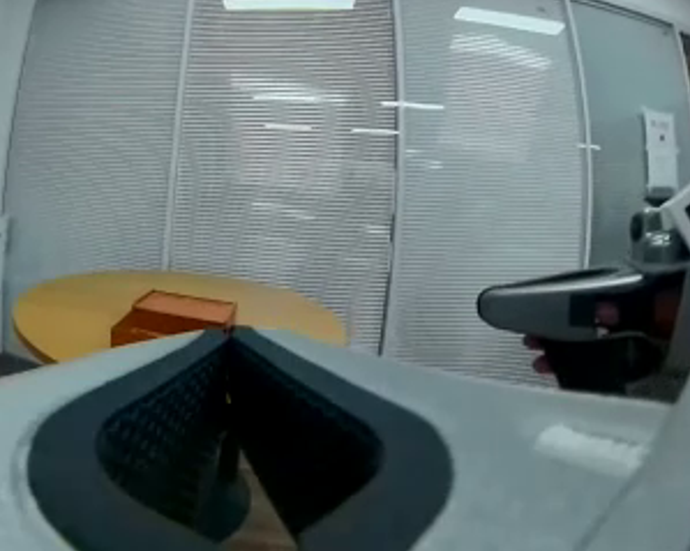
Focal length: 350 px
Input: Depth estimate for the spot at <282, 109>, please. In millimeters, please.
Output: around 1556 millimeters
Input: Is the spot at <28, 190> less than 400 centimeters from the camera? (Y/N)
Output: Y
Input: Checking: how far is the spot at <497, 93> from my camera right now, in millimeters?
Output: around 1703 millimeters
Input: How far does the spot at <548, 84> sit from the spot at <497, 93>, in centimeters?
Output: around 35.1 centimeters
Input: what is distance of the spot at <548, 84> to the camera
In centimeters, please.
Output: around 173.8 centimeters
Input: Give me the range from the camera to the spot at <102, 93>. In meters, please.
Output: around 1.385 meters
